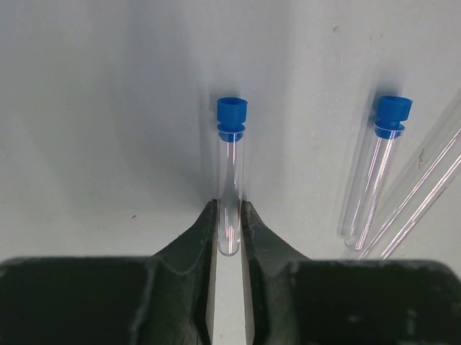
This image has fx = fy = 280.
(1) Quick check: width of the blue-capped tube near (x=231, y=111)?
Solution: 0.5 in
